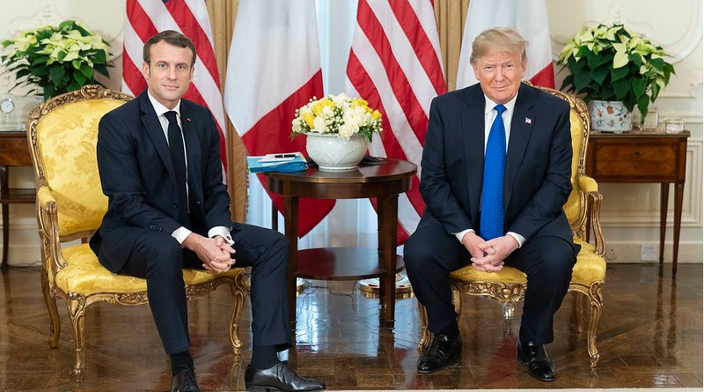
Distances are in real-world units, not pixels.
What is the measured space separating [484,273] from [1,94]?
10.8ft

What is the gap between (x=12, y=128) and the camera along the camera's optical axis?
5164mm

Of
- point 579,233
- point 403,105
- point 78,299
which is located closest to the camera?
point 78,299

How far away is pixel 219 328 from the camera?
4293mm

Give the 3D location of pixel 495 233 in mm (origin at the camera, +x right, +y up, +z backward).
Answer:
(588, -155, -3660)

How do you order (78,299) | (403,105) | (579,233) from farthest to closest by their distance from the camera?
1. (403,105)
2. (579,233)
3. (78,299)

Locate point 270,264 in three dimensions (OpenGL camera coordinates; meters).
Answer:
(-0.32, -0.27, -3.51)

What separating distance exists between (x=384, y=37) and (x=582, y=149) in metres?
1.32

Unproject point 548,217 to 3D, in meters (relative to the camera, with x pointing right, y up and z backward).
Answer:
(0.80, -0.09, -3.64)

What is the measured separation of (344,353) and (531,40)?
6.89 feet

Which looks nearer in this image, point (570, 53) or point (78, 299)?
point (78, 299)

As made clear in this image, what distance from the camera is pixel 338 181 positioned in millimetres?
3949

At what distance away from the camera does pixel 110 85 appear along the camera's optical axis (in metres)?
5.38

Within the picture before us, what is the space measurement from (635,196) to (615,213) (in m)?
0.17

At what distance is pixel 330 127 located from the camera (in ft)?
13.3

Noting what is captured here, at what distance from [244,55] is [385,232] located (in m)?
1.32

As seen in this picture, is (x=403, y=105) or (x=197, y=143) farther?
(x=403, y=105)

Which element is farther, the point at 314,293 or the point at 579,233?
the point at 314,293

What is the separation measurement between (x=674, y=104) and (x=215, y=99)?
2.83 meters

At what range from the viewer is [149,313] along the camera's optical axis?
452cm

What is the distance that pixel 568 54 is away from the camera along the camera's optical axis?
16.9 feet

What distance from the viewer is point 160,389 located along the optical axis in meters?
3.48

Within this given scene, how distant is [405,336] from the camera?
4156 mm
